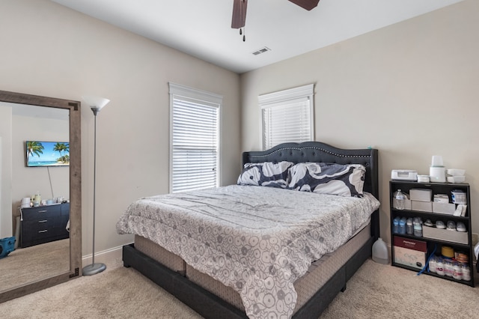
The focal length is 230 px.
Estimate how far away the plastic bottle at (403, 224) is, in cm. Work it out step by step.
Edge pixels: (402, 217), (402, 234)
Actual size ≈ 19.1 cm
Apparent size = 234 - 217 = 17 px
Distance = focal length * actual size / apparent size = 230 * 19.1 / 17 = 258.4 cm
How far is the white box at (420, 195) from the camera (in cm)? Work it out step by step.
Edge pixels: (409, 194), (432, 195)
Actual size ≈ 24.7 cm
Apparent size = sqrt((432 - 409)^2 + (195 - 194)^2) = 23 px
Distance = focal length * actual size / apparent size = 230 * 24.7 / 23 = 247.0 cm
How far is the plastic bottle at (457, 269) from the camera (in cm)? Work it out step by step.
Edge pixels: (455, 261), (457, 280)
Actual size ≈ 18.0 cm
Apparent size = sqrt((457 - 455)^2 + (280 - 261)^2) = 19 px
Distance = focal length * actual size / apparent size = 230 * 18.0 / 19 = 217.9 cm
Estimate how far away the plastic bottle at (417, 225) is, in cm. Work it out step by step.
Edge pixels: (417, 217), (418, 236)
Actual size ≈ 21.5 cm
Apparent size = sqrt((418 - 417)^2 + (236 - 217)^2) = 19 px
Distance = focal length * actual size / apparent size = 230 * 21.5 / 19 = 260.3 cm
